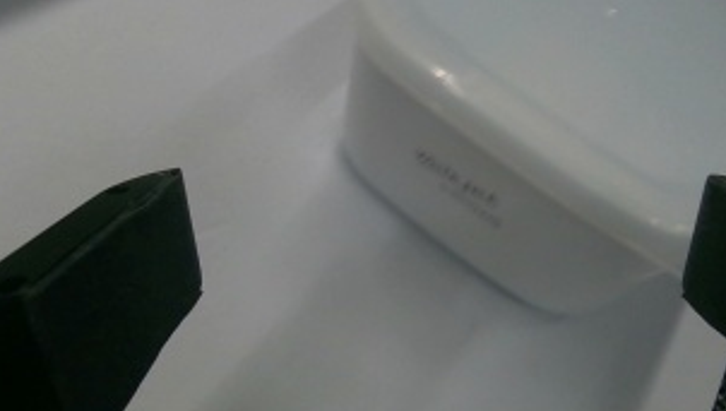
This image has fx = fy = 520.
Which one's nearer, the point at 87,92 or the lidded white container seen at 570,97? The lidded white container seen at 570,97
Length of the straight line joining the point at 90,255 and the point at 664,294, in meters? Around 0.175 meters
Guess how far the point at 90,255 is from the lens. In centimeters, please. Around 6.9 centimeters
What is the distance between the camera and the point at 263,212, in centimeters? Around 16.4 centimeters
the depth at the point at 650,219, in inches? Around 4.1 inches
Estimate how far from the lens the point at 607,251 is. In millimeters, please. Around 119 millimeters
